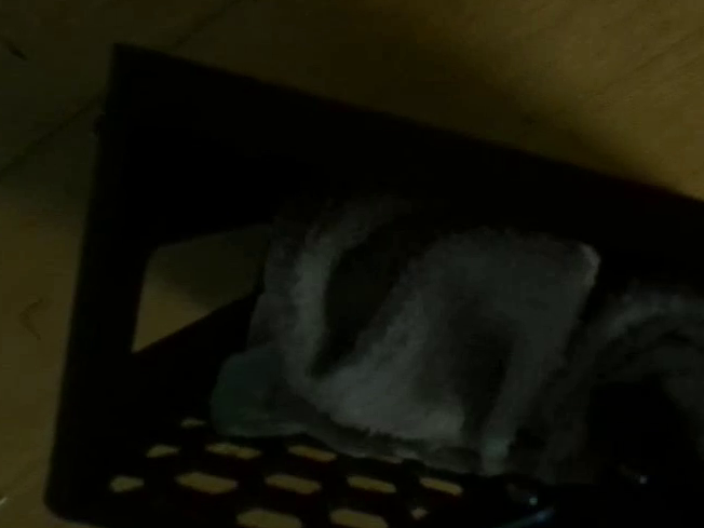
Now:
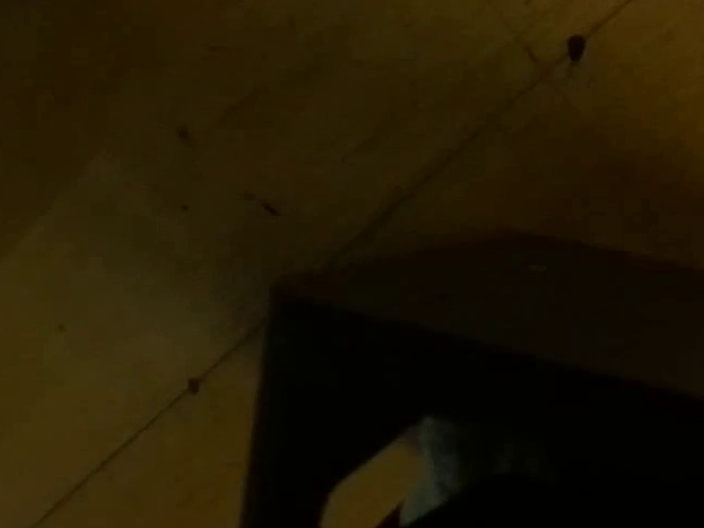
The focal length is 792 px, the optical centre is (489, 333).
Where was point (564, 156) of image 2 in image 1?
[311, 32]
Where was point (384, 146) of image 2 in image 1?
[141, 4]
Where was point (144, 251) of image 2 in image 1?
out of view
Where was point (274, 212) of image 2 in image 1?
[22, 57]
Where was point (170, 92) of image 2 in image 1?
out of view
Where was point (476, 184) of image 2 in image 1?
[230, 49]
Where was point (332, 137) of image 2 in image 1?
out of view
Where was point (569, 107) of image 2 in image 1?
out of view
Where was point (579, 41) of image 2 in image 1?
out of view
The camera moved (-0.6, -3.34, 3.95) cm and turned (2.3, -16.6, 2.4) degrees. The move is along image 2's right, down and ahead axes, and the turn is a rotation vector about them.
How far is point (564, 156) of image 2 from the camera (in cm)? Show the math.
In image 1: (311, 32)
Lens distortion: small
Without the rotation = (311, 32) rotated by (-2.3, 16.6, -2.4) degrees = (533, 77)
Disparity in y = 77 - 156 = -79 px
Pixels from centre = 77 - 333 = -256 px
Depth = (focal length · move down - pixels from centre · move ahead) / disparity = (792 · (-3.34) - (-256) · 3.95) / (-79) = (-2645.28 - (-1011.2)) / (-79) = -1634.08 / (-79) = 20.7 cm
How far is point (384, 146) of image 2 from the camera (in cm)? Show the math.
In image 1: (141, 4)
Lens distortion: small
Without the rotation = (141, 4) rotated by (-2.3, 16.6, -2.4) degrees = (382, 74)
Disparity in y = 74 - 146 = -72 px
Pixels from centre = 74 - 333 = -259 px
Depth = (focal length · move down - pixels from centre · move ahead) / disparity = (792 · (-3.34) - (-259) · 3.95) / (-72) = (-2645.28 - (-1023.05)) / (-72) = -1622.23 / (-72) = 22.5 cm
